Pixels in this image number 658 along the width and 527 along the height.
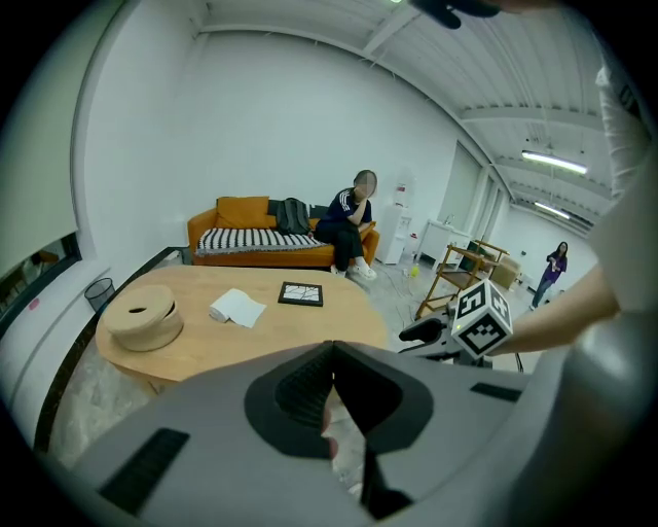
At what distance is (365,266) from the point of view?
137.6 cm

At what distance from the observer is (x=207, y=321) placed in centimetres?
35.9

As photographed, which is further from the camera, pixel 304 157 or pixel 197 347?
pixel 304 157

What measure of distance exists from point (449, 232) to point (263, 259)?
2707mm

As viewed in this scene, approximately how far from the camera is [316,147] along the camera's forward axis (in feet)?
4.843

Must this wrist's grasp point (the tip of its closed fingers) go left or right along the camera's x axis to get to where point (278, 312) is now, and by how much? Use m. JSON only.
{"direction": "left", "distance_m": 0.167}

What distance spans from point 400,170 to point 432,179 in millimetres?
733

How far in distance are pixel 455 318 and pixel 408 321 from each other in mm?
1174

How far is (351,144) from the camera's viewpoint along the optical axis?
1557 mm

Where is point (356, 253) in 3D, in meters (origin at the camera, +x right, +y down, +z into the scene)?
(0.233, -0.095, 1.323)

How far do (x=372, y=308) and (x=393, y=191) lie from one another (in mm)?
2014

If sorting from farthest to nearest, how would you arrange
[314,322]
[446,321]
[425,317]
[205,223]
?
[205,223], [314,322], [425,317], [446,321]

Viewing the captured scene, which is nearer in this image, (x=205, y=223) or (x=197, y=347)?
(x=197, y=347)

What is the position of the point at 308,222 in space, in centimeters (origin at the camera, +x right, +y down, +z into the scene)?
(-21.7, -44.8, 161.3)

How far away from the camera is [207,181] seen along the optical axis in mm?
1273

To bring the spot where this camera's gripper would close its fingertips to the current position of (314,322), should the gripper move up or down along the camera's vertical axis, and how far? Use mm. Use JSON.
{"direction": "down", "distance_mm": 123}

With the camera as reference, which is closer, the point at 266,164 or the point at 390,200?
the point at 266,164

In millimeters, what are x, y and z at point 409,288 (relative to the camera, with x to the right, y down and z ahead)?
(937, 280, 1677)

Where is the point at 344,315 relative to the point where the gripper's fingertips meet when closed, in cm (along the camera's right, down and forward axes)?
(4.4, 11.7, 39.3)

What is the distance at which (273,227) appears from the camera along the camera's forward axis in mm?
1515

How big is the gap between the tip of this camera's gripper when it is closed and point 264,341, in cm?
33.6

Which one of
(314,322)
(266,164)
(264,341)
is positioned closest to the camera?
(264,341)

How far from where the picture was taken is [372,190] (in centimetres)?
117.1

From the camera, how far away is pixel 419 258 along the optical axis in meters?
2.734

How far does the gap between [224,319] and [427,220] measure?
305.4 centimetres

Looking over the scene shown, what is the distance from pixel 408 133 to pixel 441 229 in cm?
158.8

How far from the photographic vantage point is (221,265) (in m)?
1.134
